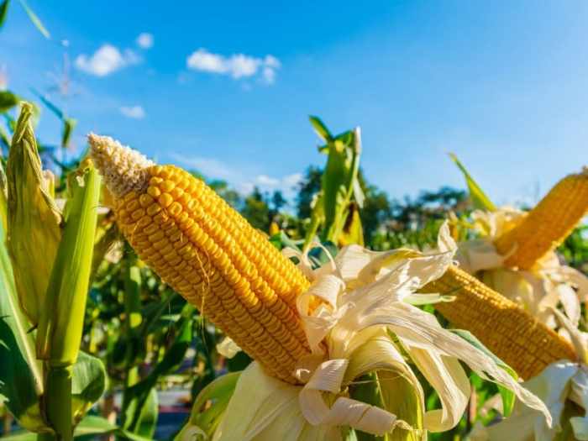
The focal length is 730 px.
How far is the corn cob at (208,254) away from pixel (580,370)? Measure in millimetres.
Looks like 306 millimetres.

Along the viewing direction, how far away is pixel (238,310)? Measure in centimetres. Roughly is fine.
The camera is 41 centimetres from pixel (238,310).

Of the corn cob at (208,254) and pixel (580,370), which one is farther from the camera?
Pixel (580,370) sits farther back.

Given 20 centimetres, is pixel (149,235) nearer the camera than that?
Nope

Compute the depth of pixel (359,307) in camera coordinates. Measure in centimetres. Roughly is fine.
43 centimetres from the camera.

